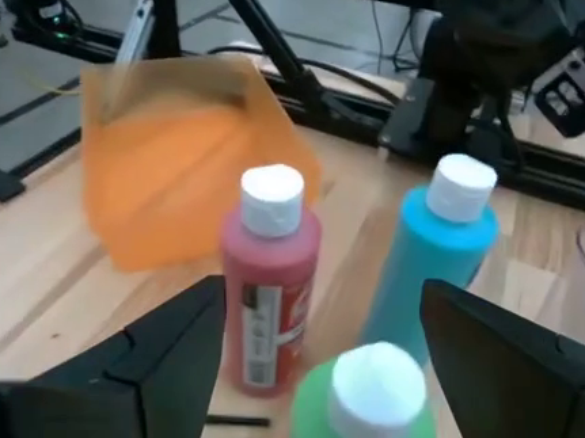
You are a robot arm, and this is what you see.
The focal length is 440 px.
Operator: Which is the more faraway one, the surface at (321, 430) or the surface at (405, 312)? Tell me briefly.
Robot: The surface at (405, 312), by depth.
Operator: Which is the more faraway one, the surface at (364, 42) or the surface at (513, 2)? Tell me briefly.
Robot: The surface at (364, 42), by depth.
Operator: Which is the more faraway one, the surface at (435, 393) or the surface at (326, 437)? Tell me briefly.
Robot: The surface at (435, 393), by depth.
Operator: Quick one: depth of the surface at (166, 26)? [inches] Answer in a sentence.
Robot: The depth is 21.1 inches.
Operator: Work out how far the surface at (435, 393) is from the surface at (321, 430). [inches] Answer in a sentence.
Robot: That's roughly 7.4 inches.
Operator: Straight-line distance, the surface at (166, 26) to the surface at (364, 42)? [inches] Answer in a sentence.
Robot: It comes to 96.2 inches.
